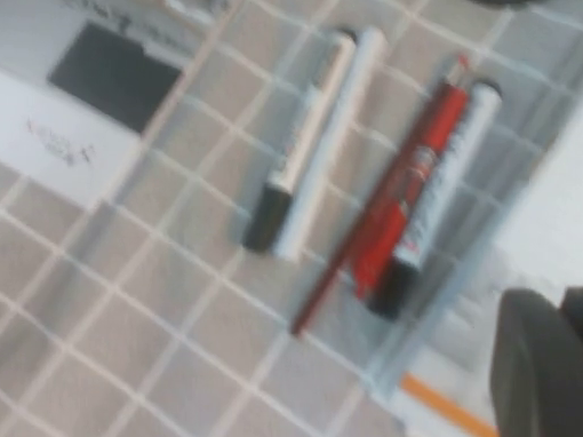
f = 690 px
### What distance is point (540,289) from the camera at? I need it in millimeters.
Close to 321mm.

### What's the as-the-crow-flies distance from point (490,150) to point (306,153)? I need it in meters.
roughly 0.100m

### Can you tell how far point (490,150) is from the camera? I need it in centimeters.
Its depth is about 37.8cm.

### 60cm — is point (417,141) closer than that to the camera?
Yes.

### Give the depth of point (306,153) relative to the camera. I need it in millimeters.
The camera is 386mm from point (306,153).

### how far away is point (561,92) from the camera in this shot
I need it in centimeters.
Looks like 38.3cm.

